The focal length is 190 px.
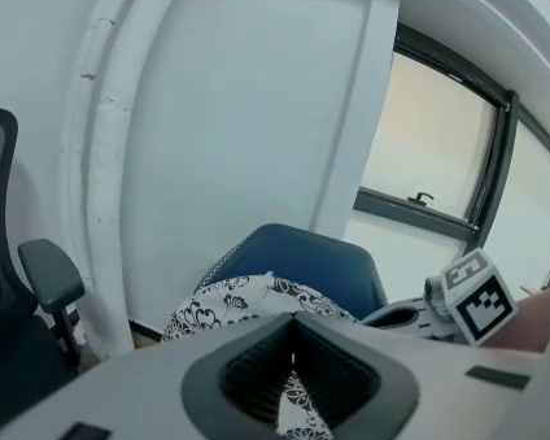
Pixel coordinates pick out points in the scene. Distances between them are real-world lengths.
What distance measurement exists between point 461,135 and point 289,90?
926 millimetres

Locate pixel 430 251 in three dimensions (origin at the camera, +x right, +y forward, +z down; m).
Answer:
(0.804, 0.844, 0.168)

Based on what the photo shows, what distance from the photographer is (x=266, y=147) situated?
0.54m

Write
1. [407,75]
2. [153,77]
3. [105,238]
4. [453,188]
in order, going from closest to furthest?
1. [105,238]
2. [153,77]
3. [407,75]
4. [453,188]

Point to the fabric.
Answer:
(296, 413)

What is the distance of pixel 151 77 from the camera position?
50.6 centimetres

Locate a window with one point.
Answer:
[442,162]

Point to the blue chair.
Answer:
(306,251)

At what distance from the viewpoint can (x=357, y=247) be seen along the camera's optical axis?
42.6cm

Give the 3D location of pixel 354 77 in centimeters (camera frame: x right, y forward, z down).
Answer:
(21.7, 44.5, -39.9)

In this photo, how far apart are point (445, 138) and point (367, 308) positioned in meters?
0.94

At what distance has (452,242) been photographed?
812mm

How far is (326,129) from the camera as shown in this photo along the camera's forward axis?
50.2 cm

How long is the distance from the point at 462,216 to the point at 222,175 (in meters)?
1.21

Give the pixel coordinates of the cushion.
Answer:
[243, 299]

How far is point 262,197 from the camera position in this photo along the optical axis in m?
0.58

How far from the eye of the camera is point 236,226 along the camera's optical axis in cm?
61.1

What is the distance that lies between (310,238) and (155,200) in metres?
0.54

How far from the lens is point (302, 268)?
407mm

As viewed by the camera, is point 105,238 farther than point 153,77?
No

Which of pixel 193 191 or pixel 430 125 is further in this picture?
pixel 430 125
